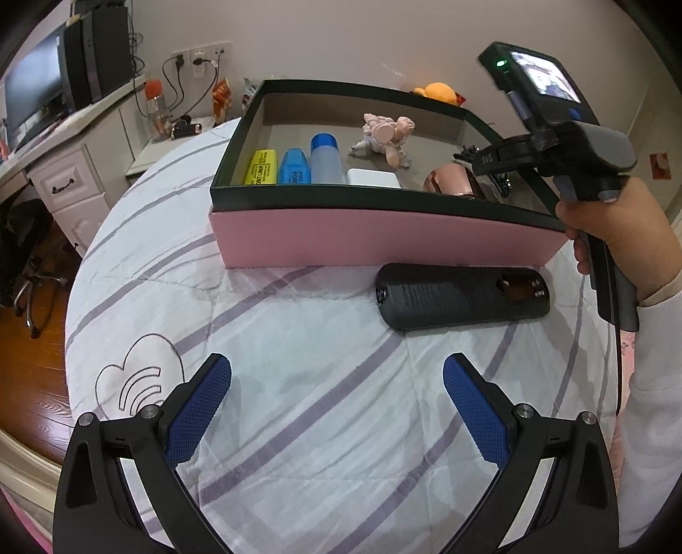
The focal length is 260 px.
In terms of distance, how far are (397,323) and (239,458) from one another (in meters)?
0.108

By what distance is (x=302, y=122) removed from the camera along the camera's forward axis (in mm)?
277

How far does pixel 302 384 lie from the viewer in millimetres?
120

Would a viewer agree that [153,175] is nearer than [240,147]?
No

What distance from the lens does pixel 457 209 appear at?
0.448 feet

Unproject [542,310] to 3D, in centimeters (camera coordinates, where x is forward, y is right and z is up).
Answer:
(15.4, 15.9, -2.3)

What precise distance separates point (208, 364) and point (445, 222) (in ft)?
0.474

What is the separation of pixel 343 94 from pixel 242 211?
0.244 metres

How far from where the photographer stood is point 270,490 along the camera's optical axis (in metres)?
0.087

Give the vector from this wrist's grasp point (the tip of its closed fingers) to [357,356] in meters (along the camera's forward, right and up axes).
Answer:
(0.002, 0.012, -0.005)

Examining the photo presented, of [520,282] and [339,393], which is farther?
[520,282]

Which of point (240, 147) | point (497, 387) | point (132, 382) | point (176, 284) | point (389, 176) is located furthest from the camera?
point (389, 176)

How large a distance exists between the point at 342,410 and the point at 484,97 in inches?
61.67

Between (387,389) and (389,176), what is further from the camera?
(389,176)

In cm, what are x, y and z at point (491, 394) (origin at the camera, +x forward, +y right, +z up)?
(7.3, 5.4, -4.0)

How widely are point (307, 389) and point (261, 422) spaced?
28 millimetres

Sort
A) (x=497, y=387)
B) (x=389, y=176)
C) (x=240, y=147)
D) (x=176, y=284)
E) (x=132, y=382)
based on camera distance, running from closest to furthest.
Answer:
(x=497, y=387) → (x=132, y=382) → (x=176, y=284) → (x=240, y=147) → (x=389, y=176)

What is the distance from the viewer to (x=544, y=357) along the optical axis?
5.56 inches

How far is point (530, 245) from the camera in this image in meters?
0.171

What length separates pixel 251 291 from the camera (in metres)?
0.147

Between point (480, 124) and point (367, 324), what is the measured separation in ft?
1.027

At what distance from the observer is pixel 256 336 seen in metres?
0.131

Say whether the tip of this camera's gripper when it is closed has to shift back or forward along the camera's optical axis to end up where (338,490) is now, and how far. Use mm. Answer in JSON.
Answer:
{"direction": "back", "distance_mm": 39}

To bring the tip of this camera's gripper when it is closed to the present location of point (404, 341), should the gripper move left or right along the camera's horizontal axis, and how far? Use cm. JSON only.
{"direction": "right", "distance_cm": 3.9}

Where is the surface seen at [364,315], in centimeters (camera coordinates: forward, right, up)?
(14.7, 1.7, -1.9)

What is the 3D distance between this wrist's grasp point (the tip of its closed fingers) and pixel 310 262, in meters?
0.056

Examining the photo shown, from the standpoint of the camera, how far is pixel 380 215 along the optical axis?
5.33 inches
